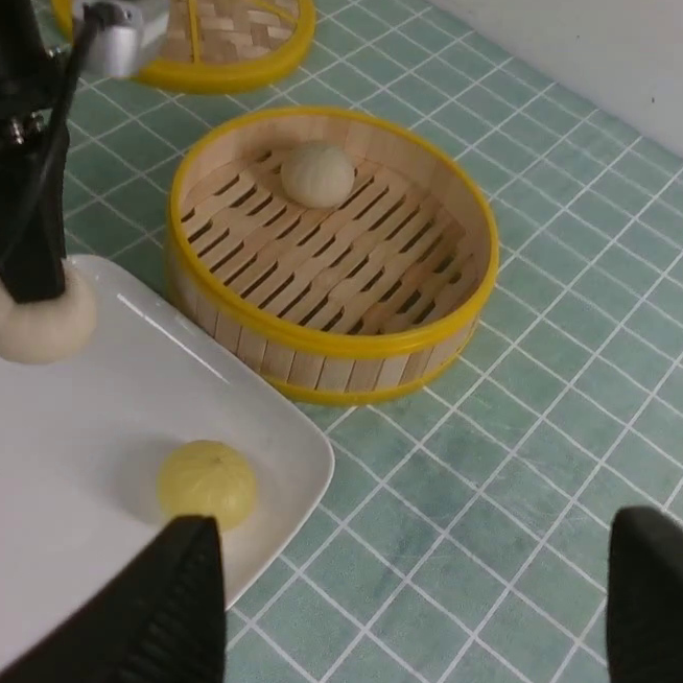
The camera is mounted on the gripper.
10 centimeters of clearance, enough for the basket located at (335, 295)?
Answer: no
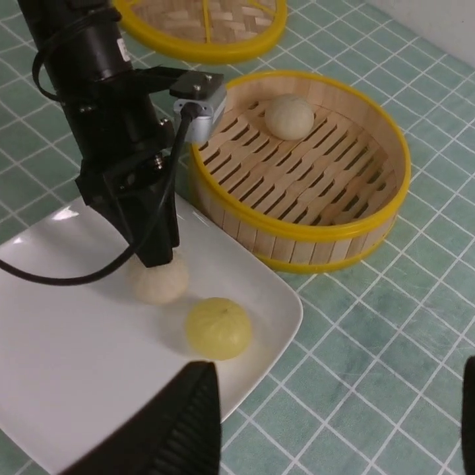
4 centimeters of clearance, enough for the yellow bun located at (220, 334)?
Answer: no
